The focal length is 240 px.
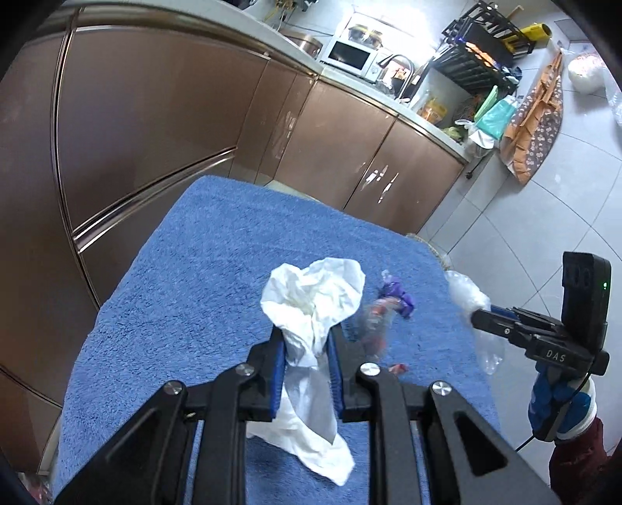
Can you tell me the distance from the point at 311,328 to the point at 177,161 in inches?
20.01

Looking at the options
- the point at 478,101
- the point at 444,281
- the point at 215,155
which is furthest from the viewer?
the point at 478,101

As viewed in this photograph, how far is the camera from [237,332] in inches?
9.10

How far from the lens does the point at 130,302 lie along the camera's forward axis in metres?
0.20

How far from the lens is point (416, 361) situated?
0.29 m

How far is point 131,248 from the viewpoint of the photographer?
405mm

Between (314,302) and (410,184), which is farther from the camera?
(410,184)

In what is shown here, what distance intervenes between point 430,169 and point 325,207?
92.9 cm

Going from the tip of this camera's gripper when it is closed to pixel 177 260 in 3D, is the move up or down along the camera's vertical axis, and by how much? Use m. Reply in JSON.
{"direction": "up", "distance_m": 0.036}

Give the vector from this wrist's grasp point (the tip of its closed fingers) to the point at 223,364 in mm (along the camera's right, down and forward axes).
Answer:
(-79, 62, 69)

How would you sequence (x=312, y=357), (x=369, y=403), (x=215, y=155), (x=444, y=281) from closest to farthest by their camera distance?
(x=369, y=403) < (x=312, y=357) < (x=444, y=281) < (x=215, y=155)

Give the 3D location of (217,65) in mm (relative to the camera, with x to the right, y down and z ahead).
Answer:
(-186, -405, 341)

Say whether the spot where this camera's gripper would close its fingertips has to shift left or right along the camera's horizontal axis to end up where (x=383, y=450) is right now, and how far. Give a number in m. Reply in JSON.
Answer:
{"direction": "right", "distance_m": 0.018}

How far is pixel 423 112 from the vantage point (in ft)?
4.18

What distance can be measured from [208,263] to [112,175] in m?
0.24

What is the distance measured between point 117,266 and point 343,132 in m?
1.14

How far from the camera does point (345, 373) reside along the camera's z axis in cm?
7.5

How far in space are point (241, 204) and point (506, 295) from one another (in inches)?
35.03

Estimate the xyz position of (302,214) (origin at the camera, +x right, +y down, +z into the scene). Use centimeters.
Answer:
(-1.0, -8.6, 43.6)

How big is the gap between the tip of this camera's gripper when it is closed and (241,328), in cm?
13.1

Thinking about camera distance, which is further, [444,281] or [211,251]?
[444,281]

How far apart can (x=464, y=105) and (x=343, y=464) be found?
1971mm

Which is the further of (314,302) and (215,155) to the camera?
(215,155)

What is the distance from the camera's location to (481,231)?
0.92 metres

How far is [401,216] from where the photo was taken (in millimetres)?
1286

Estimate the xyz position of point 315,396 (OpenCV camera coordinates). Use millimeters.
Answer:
(4, 67, 104)

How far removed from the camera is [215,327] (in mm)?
224
